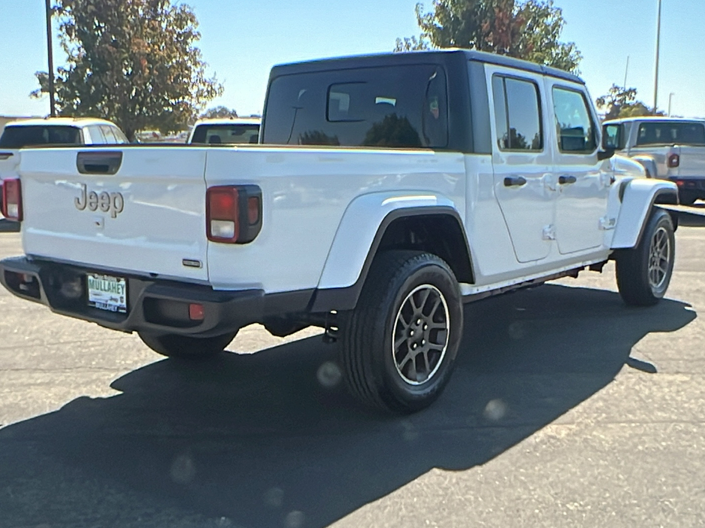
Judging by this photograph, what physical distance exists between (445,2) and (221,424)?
26.5 metres

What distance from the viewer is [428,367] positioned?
14.5 ft

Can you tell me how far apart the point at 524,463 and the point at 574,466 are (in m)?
0.22

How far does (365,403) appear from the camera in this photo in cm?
417

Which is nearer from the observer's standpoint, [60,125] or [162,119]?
[60,125]

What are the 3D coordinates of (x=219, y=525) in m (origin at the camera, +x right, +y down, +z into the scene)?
(-0.51, 1.00, 3.08)

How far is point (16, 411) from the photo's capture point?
437 cm

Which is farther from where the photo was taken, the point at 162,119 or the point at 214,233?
the point at 162,119

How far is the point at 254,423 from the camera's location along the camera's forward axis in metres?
4.17

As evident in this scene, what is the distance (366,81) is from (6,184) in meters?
2.25

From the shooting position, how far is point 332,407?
14.5ft

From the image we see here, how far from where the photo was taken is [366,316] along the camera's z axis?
13.0 feet

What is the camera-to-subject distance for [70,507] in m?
3.23

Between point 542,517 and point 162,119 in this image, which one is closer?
point 542,517

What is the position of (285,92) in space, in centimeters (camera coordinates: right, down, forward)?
(-47, -120, 565)

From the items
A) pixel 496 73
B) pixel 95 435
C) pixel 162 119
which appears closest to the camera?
pixel 95 435

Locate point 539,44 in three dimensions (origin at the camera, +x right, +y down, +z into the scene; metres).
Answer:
(6.76, -7.96, 29.17)

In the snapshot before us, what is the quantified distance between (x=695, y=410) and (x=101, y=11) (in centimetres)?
2487

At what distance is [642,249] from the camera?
6655 millimetres

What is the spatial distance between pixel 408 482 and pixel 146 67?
24775mm

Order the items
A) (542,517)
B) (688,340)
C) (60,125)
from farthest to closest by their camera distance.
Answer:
(60,125), (688,340), (542,517)

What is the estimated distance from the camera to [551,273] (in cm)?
568

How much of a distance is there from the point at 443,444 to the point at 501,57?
8.12 ft
